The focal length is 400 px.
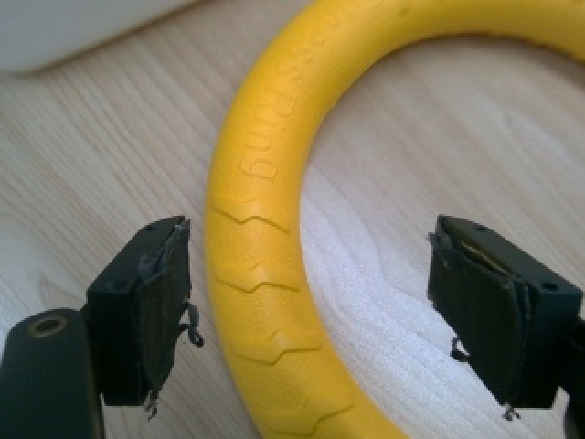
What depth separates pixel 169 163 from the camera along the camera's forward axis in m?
0.196

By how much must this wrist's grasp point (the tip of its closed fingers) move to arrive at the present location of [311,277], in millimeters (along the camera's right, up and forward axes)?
(5, -21, 75)

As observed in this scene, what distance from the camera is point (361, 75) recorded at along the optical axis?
0.217 metres

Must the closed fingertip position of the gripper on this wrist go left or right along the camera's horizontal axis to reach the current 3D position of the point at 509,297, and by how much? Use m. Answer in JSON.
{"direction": "right", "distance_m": 0.035}

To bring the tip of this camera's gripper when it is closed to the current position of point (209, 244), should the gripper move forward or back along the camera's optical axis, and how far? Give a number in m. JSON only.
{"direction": "forward", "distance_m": 0.041}

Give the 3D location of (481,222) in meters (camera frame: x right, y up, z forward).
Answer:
(0.094, -0.001, 0.202)

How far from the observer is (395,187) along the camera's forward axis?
20.3 cm

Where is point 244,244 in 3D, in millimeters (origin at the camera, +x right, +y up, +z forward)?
(-18, -9, 148)

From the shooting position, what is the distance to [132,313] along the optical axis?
66 mm

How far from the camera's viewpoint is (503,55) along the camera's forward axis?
0.748ft

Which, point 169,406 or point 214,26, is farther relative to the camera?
point 214,26

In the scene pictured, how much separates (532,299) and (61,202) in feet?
0.639

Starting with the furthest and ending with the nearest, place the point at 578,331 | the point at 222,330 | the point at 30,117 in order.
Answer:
the point at 30,117
the point at 222,330
the point at 578,331

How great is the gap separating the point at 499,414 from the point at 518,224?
0.295 ft

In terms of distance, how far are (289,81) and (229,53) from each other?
61 millimetres

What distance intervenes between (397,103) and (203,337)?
0.155m

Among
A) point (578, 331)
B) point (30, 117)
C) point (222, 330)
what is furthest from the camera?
point (30, 117)

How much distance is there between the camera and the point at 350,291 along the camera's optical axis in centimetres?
18.8

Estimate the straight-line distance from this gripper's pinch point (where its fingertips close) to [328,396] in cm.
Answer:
6.0

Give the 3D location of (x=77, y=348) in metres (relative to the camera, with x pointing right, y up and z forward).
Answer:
(-0.033, -0.020, 0.059)

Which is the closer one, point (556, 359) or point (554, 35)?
point (556, 359)

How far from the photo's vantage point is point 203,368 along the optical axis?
174 mm

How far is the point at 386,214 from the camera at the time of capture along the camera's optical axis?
0.198m

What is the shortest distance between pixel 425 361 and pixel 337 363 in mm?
57

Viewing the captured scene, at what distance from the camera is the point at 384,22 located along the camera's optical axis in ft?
0.625

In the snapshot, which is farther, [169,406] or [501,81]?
[501,81]

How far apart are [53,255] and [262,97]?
12.1 centimetres
